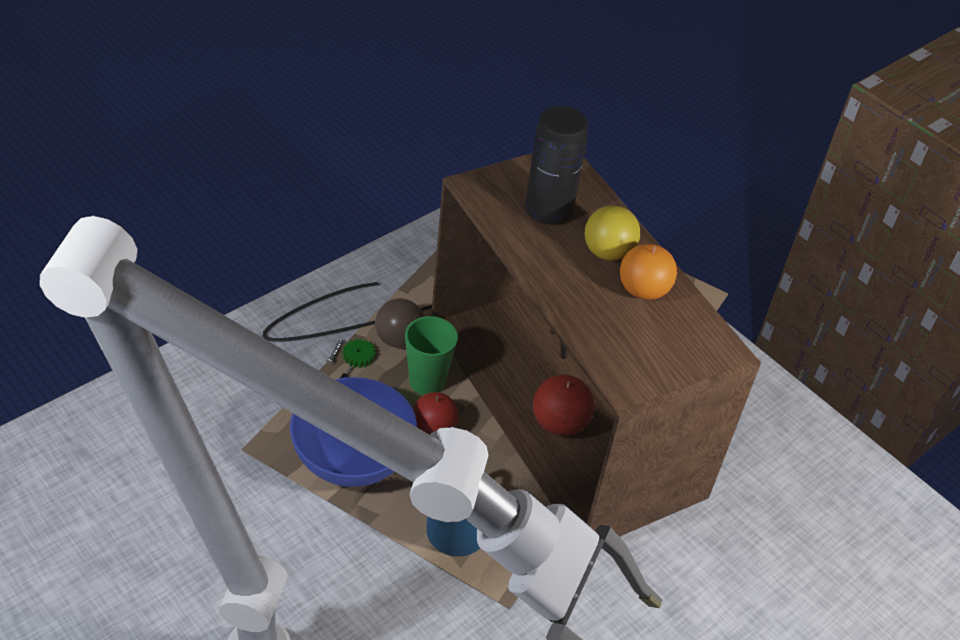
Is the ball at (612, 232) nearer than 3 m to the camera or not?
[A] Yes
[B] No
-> A
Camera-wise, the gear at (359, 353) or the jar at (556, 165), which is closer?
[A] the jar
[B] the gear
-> A
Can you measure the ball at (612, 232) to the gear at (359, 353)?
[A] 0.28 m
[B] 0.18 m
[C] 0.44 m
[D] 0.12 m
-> C
